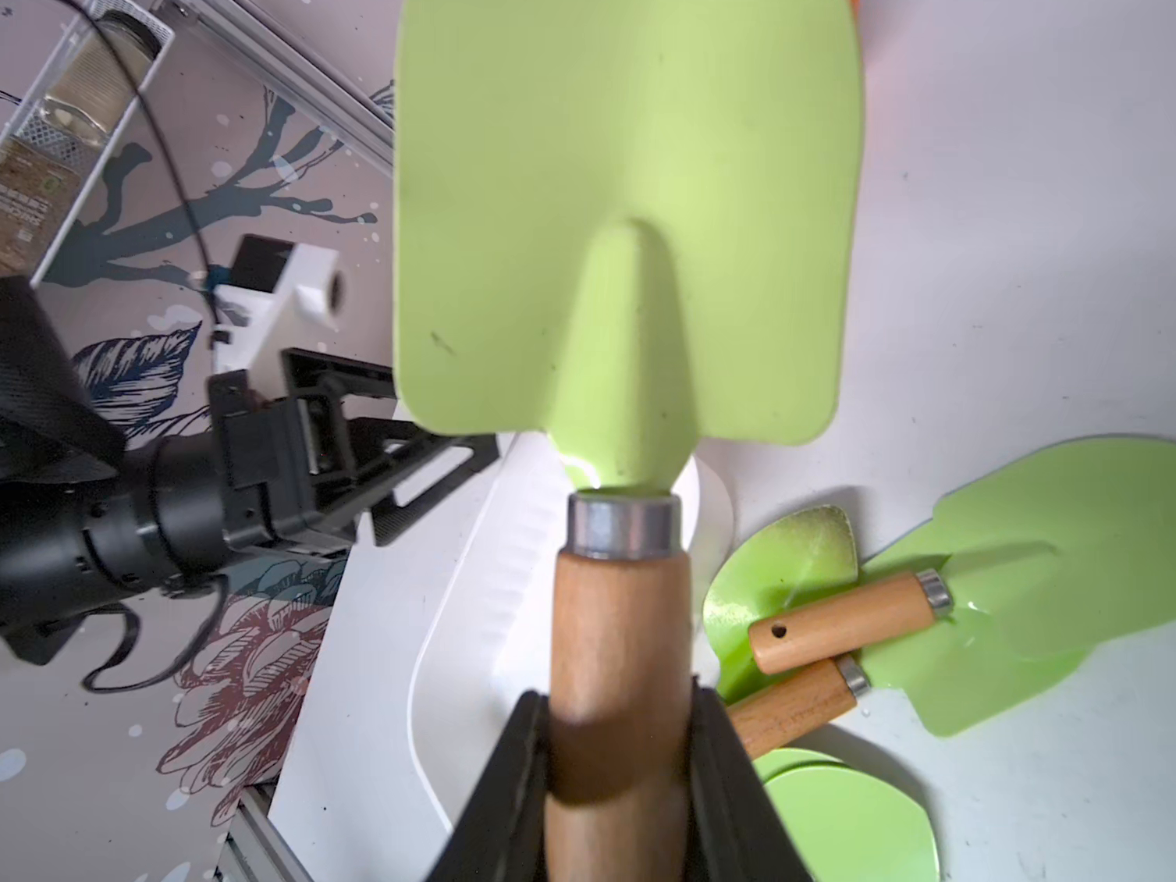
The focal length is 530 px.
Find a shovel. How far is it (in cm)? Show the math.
Pixel: (627, 144)
Endpoints: (415, 416), (829, 418)
Size in the image = √((829 − 415)² + (418 − 416)²) = 414 px
True size ≈ 6.2 cm
Distance from the camera = focal length × true size / size in the image = 530 × 6.2 / 414 = 7.9 cm
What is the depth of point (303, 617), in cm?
61.6
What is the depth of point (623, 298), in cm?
7.5
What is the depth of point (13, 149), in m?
0.388
